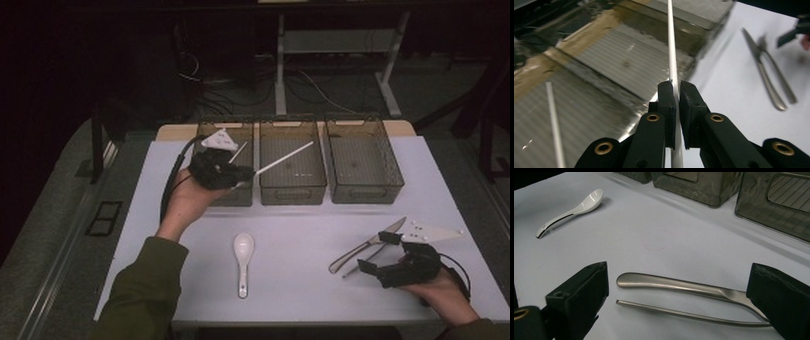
Input: Quick one: point (770, 271) or the metal knife at (671, 284), which is farther out from the camera?
a: point (770, 271)
b: the metal knife at (671, 284)
Output: b
Input: Quick one: point (600, 199) or point (741, 288), which is farther out from the camera?
a: point (600, 199)
b: point (741, 288)
Output: a
Input: Quick one: point (751, 222) or point (734, 275), which is farther out from the camera?
a: point (734, 275)
b: point (751, 222)
Output: b
Input: Quick one: point (721, 236) or point (713, 290), which is farther out from the camera?
a: point (713, 290)
b: point (721, 236)
Output: b
